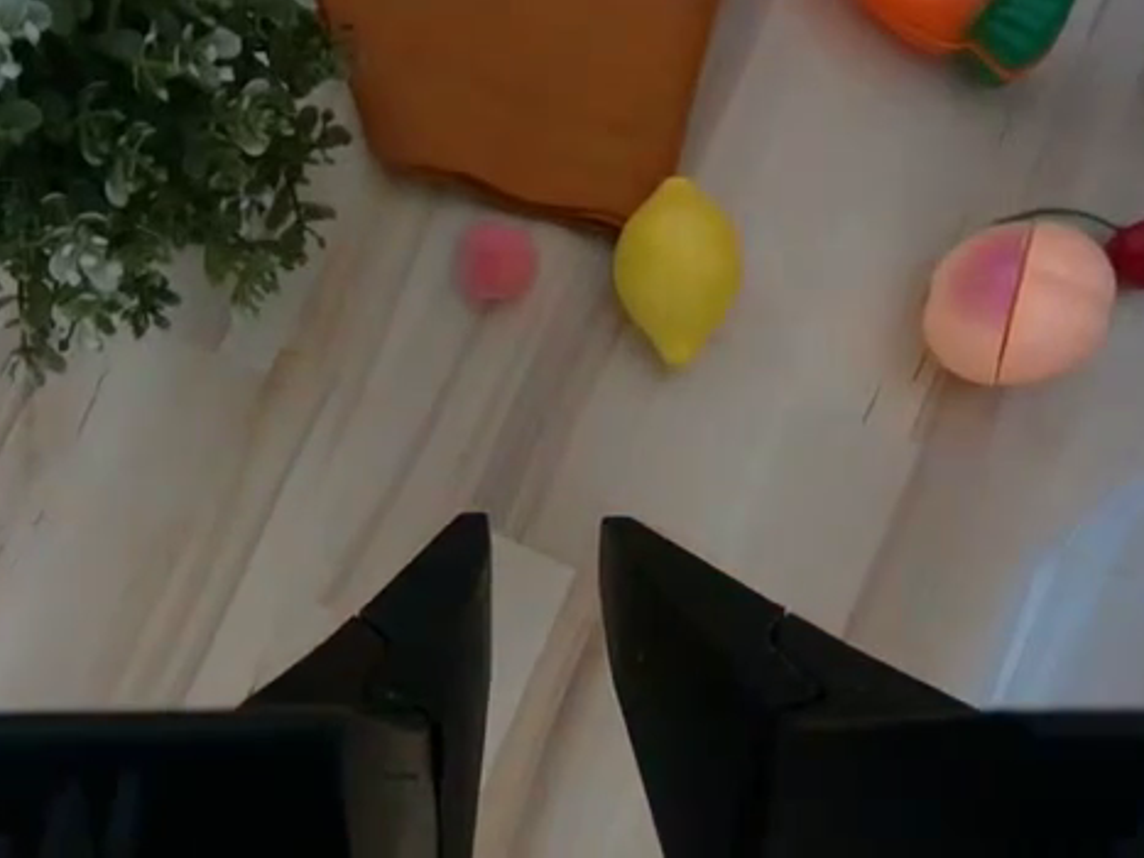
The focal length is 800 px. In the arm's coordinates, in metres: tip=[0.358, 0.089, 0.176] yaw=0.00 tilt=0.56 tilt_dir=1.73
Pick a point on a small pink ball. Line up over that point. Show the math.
Small pink ball: pixel (496, 261)
Where the gripper would land: (555, 580)
Error right in the image ≈ -0.020 m
Error up in the image ≈ 0.112 m
Image right, in the arm's axes = (cos(yaw), sin(yaw)) = (cos(0.00), sin(0.00)) = (1.000, 0.000)
Image up, in the arm's axes = (-sin(yaw), cos(yaw)) = (0.000, 1.000)
Move = error right × image right + error up × image up = -0.020 × (1.000, 0.000) + 0.112 × (0.000, 1.000) = (-0.020, 0.112) m
Goal = tip + move = (0.358, 0.089) + (-0.020, 0.112) = (0.338, 0.201) m
Length of the move = √((-0.020)² + 0.112²) = 0.114 m
Already lined up (within 0.02 m)? 0.114 ≥ 0.02, so no
